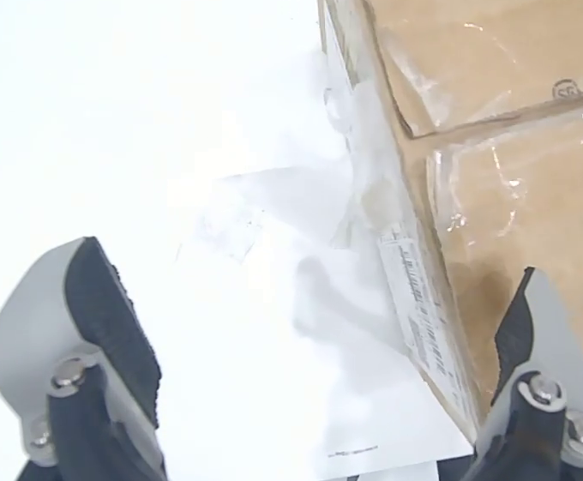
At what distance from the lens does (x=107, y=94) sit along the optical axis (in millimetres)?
313

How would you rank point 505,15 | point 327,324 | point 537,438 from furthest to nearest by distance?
1. point 327,324
2. point 505,15
3. point 537,438

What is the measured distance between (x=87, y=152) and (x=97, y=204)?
0.132 feet

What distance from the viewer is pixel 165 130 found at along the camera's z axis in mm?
308

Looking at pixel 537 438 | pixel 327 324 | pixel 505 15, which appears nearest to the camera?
pixel 537 438

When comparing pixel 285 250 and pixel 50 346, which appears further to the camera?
pixel 285 250

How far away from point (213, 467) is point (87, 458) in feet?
0.890

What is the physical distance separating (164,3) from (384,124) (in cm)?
25.6

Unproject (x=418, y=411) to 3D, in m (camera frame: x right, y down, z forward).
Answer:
(0.093, 0.126, 0.290)

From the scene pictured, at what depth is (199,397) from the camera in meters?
0.305

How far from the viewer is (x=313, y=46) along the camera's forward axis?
0.300 m

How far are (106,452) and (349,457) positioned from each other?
0.268 metres

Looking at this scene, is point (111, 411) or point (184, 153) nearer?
point (111, 411)

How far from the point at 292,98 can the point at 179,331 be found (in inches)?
7.50

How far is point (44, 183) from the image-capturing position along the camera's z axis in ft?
1.041

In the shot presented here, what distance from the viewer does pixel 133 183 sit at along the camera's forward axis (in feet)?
1.019

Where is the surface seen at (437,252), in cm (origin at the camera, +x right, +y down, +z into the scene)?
(5.0, 0.4, 13.7)

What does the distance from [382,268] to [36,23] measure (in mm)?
324

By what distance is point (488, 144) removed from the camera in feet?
0.427

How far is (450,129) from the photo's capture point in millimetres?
130

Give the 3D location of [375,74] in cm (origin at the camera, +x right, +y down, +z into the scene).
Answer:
(2.8, -5.4, 13.3)

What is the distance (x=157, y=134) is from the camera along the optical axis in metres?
0.309

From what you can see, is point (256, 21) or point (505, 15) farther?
point (256, 21)
